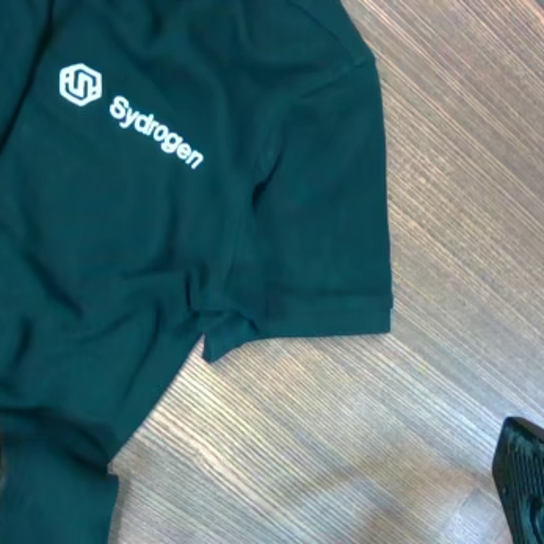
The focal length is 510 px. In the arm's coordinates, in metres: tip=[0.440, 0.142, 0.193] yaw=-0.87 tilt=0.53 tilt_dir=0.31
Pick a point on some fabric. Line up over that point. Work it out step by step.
Fabric: at (69, 159)
Where the gripper would land: (175, 334)
Gap right in the image ≈ -0.059 m
Gap up in the image ≈ 0.097 m
Image right, in the arm's axes = (cos(yaw), sin(yaw)) = (cos(-0.87), sin(-0.87)) = (0.645, -0.764)
Image up, in the arm's axes = (-sin(yaw), cos(yaw)) = (0.764, 0.645)
Move = gap right × image right + gap up × image up = -0.059 × (0.645, -0.764) + 0.097 × (0.764, 0.645) = (0.036, 0.108) m
New position = tip + move = (0.440, 0.142) + (0.036, 0.108) = (0.476, 0.250) m
Distance to move = √(0.036² + 0.108²) = 0.114 m
Lined up to begin with (within 0.02 m)? 0.114 ≥ 0.02, so no
